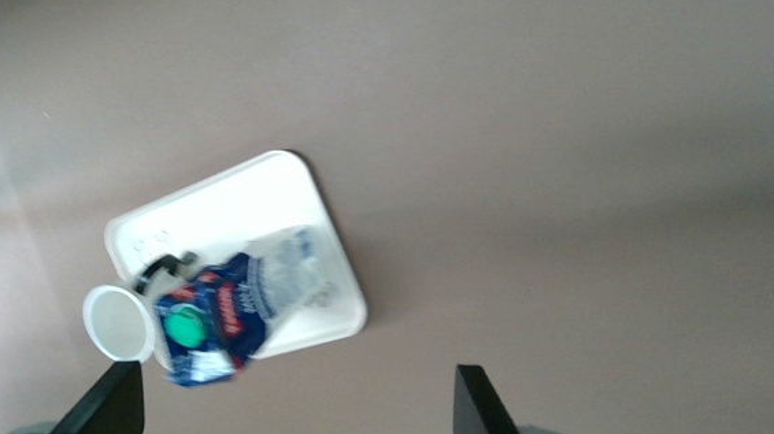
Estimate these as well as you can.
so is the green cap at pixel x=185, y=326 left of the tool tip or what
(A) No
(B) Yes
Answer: B
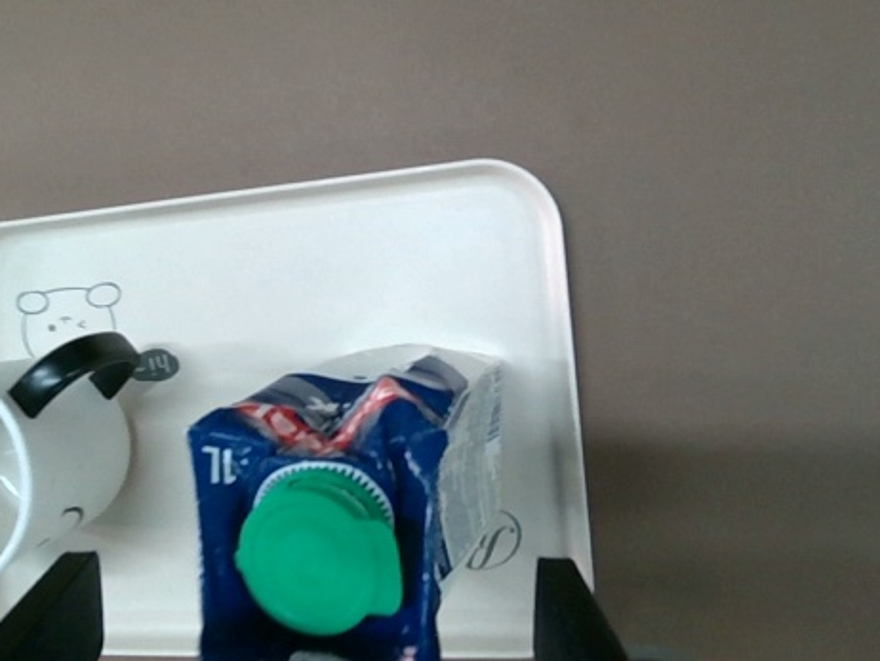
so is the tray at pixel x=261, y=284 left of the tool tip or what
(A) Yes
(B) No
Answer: A
